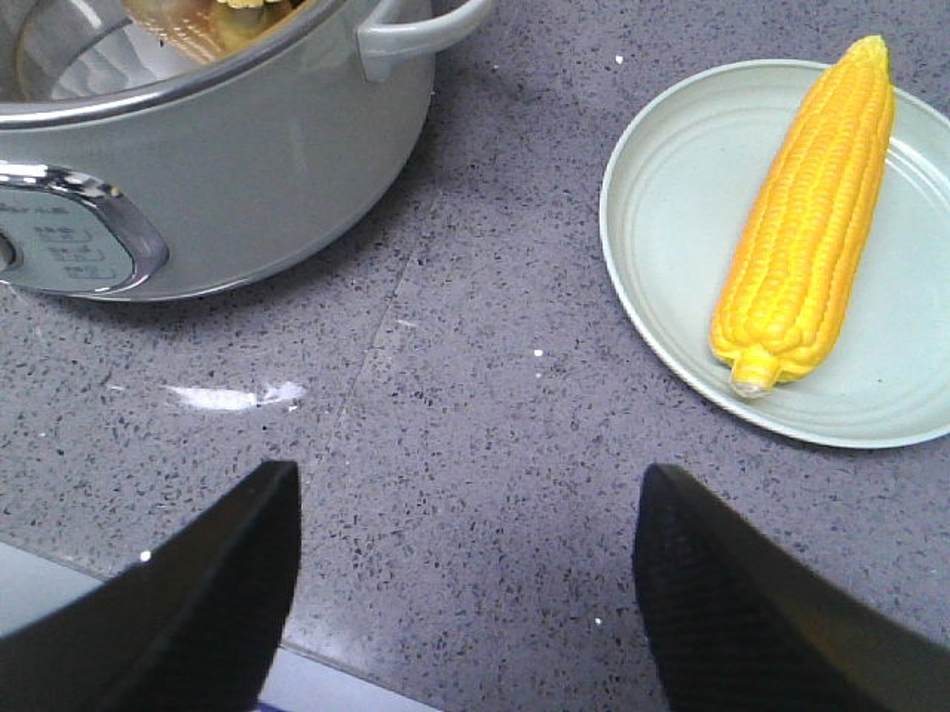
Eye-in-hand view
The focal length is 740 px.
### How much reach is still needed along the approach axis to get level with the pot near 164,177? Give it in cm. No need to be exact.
Estimated 14 centimetres.

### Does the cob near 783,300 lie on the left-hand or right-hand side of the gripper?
Should be right.

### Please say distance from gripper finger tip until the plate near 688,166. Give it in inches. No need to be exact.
11 inches from the fingertips.

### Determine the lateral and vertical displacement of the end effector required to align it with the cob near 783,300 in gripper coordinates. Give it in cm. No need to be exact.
You'd move 12 centimetres to the right and 2 centimetres down.

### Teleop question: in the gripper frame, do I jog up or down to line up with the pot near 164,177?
Go up.

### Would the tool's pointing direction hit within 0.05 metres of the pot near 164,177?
nope

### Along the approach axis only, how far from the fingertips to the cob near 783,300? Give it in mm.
It's 176 millimetres.

